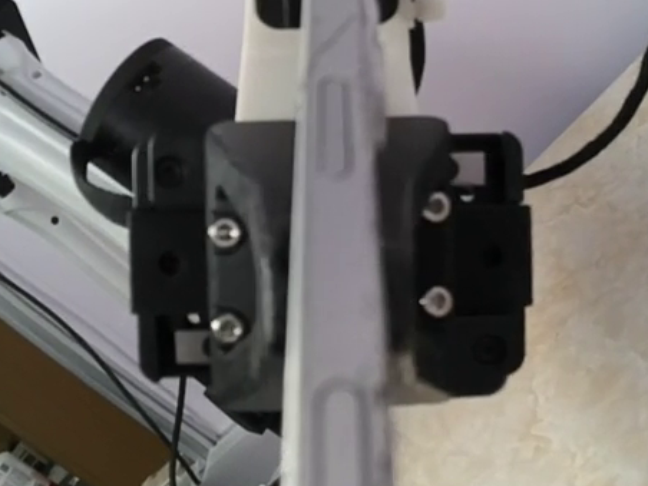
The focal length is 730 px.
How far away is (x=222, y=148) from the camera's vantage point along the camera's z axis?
14.6 centimetres

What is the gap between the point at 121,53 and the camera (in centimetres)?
69.5

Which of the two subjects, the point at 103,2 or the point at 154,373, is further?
the point at 103,2

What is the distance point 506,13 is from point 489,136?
0.526 m

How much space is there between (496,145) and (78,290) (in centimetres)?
68.5

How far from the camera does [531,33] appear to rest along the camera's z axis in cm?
66.9

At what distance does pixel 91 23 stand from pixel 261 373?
64.8 centimetres

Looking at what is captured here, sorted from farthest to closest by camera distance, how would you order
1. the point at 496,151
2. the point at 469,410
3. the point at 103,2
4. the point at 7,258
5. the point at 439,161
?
the point at 7,258 → the point at 103,2 → the point at 469,410 → the point at 496,151 → the point at 439,161

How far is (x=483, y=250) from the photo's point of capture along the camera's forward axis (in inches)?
7.43

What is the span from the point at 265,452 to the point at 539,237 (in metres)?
0.348

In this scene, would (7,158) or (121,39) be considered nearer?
(7,158)

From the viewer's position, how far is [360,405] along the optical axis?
6.4 cm

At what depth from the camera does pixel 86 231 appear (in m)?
0.439

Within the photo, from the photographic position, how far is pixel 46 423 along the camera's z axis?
62.54 inches

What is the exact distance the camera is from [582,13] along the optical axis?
25.91 inches

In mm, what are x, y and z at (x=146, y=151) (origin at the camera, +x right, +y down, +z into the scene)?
(-45, -23, 180)

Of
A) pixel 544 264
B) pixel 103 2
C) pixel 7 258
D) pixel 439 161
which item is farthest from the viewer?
pixel 7 258

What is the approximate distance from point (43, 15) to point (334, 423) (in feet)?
2.366

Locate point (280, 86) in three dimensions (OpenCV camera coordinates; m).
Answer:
(-0.011, -0.041, 0.189)

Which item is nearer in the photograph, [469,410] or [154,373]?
[154,373]

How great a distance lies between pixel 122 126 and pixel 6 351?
4.980ft

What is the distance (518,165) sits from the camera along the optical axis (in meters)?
0.187

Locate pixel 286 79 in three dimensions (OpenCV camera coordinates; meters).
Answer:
(-0.010, -0.043, 0.188)
